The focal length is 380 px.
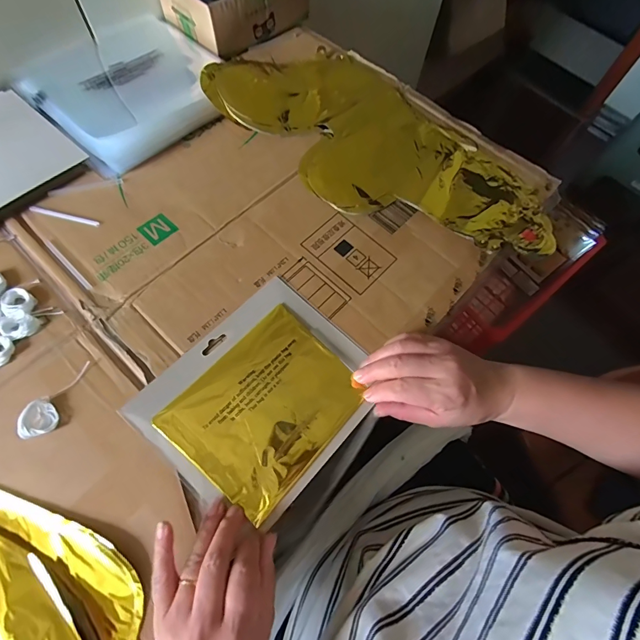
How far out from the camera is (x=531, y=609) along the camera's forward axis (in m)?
0.213

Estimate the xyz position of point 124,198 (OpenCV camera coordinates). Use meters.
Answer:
(-0.228, -0.142, 0.442)

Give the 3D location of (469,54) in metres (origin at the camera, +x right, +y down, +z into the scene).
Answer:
(0.541, -0.963, 1.369)

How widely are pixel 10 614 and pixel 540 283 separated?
993mm

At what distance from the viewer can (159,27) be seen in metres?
0.572

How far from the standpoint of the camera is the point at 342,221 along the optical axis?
1.449 ft

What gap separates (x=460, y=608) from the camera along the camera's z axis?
0.881 feet

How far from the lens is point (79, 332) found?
37.0 cm

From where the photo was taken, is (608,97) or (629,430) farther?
(608,97)

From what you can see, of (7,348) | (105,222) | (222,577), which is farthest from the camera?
(105,222)

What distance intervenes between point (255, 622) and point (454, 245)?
398 millimetres

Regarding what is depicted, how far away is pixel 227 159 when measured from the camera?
472mm

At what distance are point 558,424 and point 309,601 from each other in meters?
0.311

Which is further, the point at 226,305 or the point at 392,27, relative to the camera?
the point at 392,27

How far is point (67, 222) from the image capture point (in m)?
0.424

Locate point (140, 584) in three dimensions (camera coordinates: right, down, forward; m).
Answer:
(-0.137, 0.201, 0.288)

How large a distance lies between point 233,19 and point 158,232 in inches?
13.27

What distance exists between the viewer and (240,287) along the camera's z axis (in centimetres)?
40.0

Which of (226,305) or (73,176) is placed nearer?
(226,305)

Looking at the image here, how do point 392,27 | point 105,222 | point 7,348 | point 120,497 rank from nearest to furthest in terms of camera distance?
point 120,497
point 7,348
point 105,222
point 392,27

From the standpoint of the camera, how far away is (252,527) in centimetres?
30.5

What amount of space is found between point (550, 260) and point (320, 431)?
750 mm

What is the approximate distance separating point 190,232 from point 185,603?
0.341 meters
